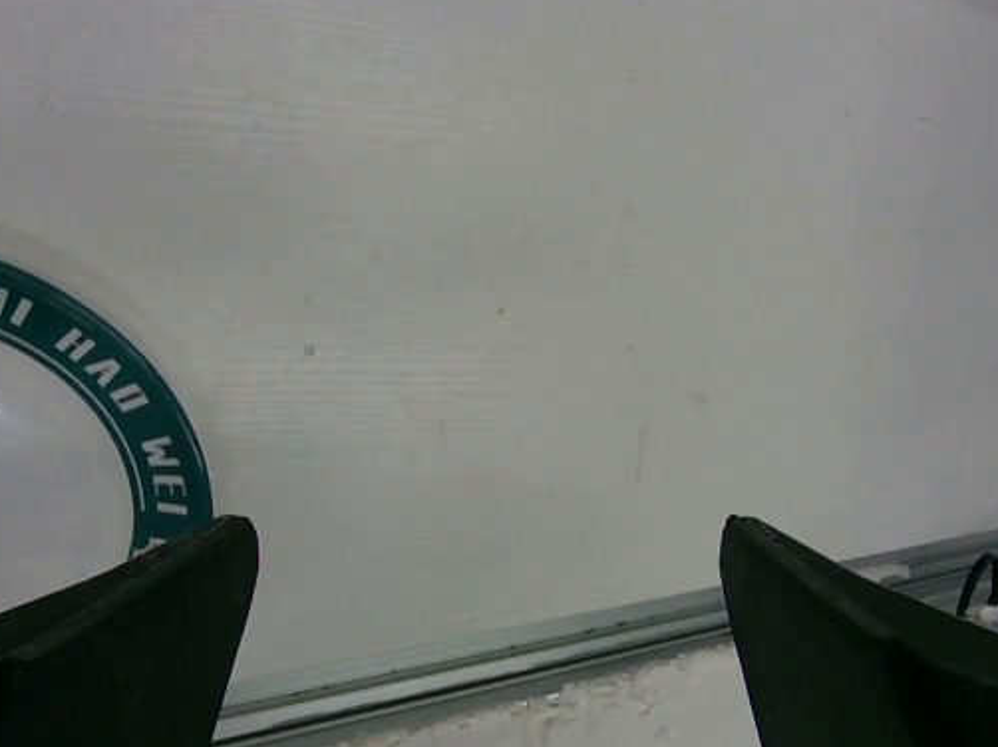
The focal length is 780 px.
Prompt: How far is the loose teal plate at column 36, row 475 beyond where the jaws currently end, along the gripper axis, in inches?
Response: 3.3

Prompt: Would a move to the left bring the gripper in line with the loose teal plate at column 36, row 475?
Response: Yep.

